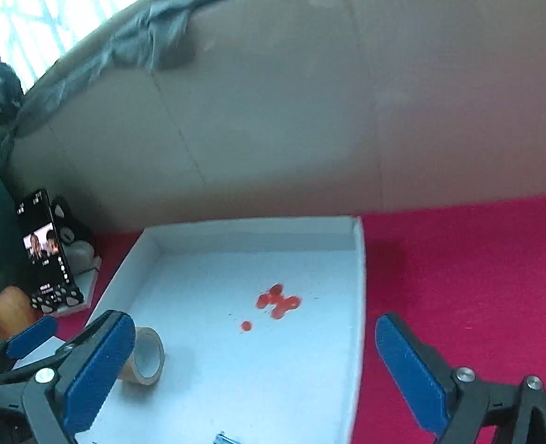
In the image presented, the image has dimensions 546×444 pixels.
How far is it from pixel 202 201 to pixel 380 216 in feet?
0.671

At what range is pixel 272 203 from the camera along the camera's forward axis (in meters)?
0.321

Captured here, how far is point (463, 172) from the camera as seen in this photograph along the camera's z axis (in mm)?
249

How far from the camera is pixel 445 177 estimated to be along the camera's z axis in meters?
0.258

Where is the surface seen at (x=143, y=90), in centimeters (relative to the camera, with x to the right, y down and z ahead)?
(-12.9, -13.4, 24.8)

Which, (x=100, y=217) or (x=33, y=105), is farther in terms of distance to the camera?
(x=100, y=217)

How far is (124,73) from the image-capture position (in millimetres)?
235

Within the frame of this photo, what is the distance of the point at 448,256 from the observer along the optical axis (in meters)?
0.234

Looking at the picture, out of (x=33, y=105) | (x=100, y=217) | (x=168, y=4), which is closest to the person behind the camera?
(x=168, y=4)

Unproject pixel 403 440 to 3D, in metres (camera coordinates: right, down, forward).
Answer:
(0.091, 0.146, 0.137)

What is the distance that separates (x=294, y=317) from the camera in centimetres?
23.5

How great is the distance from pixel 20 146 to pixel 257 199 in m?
0.393

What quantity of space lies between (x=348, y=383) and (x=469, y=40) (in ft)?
0.966

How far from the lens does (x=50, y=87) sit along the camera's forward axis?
0.838ft

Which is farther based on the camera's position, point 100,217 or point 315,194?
point 100,217

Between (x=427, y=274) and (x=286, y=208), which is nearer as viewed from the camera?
(x=427, y=274)

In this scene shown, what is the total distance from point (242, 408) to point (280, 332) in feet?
0.238

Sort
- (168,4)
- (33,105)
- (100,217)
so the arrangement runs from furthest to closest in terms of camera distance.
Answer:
(100,217) → (33,105) → (168,4)

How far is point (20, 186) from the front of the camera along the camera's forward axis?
0.373 meters

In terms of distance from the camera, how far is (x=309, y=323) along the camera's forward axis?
0.228 m

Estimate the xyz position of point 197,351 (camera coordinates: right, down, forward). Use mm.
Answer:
(-66, 115, 231)

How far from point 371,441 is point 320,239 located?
0.187m

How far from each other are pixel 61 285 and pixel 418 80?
447 mm
